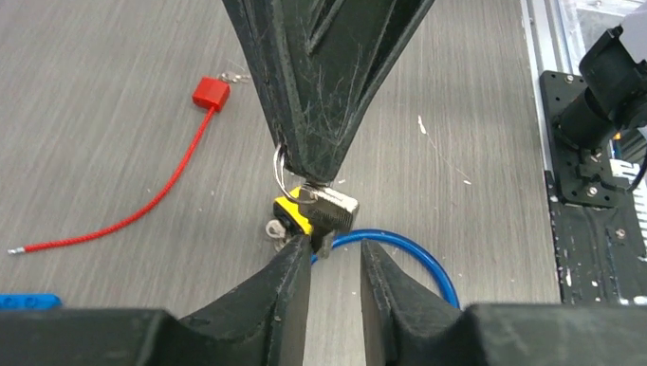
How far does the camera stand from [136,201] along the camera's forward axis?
16.59 inches

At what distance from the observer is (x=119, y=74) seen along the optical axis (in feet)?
1.63

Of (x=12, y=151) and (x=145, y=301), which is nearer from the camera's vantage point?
(x=145, y=301)

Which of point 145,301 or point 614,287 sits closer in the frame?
point 145,301

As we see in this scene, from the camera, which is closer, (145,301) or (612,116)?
(145,301)

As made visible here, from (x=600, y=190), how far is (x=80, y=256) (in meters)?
0.56

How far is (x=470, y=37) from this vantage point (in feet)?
1.90

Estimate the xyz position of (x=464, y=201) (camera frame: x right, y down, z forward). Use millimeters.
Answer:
(158, 21, 452)

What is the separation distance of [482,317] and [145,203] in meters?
0.43

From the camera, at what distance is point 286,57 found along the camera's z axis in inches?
4.10

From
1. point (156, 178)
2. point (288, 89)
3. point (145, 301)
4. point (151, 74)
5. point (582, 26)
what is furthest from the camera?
point (582, 26)

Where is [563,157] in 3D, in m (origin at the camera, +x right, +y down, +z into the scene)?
(0.288, -0.030, 0.480)

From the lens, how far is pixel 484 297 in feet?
1.32

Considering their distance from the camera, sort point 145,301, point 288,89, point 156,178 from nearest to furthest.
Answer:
point 288,89, point 145,301, point 156,178

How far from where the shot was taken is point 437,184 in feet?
1.51

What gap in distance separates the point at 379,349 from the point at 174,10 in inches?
23.08

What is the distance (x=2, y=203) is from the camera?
41.0 cm

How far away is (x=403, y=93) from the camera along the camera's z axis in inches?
20.46

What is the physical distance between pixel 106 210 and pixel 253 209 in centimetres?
14.4

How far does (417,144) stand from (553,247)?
18.9 centimetres

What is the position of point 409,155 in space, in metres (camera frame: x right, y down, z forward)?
(0.100, -0.032, 0.476)

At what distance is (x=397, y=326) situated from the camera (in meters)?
0.07

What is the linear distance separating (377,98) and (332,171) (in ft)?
1.35
